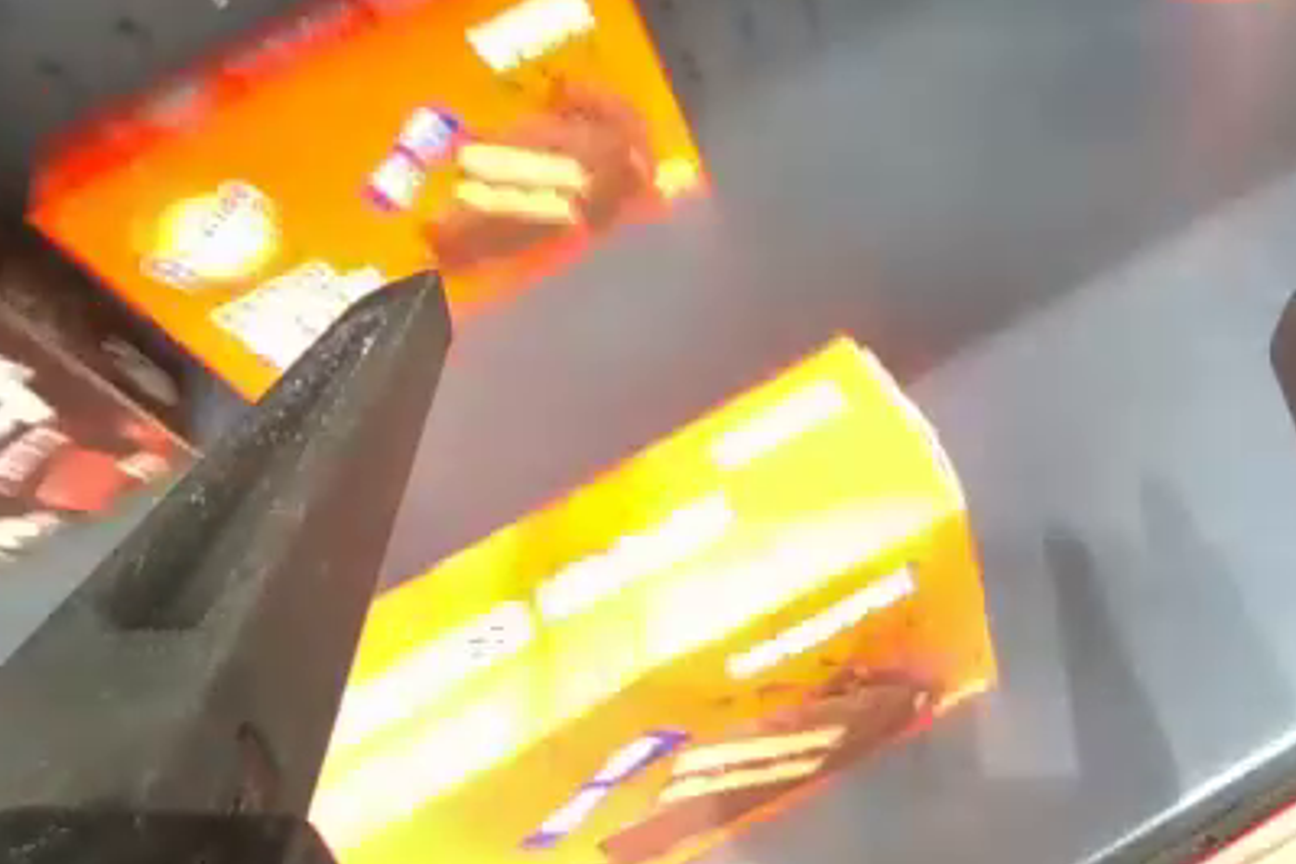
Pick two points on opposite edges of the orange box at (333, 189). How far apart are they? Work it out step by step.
Actual size ≈ 17.4 cm
Edges: (129, 298), (640, 28)
Size in the image = √((640 - 129)² + (298 - 28)²) = 578 px
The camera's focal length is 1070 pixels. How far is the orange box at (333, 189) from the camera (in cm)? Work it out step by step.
Depth = focal length × actual size / size in the image = 1070 × 17.4 / 578 = 32.2 cm
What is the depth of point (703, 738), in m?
0.199
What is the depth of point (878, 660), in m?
0.207
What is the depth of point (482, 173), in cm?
34.0
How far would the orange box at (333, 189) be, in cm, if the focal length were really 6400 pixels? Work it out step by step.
Depth = focal length × actual size / size in the image = 6400 × 17.4 / 578 = 192.7 cm
